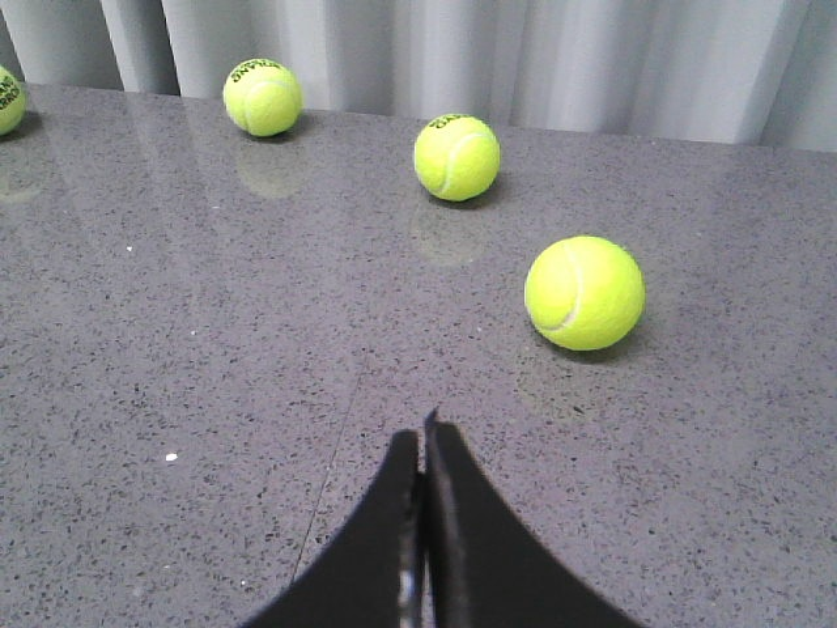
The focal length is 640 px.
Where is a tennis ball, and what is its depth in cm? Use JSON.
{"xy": [585, 288], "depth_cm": 35.2}
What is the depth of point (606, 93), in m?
0.62
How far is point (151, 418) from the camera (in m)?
0.34
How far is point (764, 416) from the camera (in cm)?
35.2
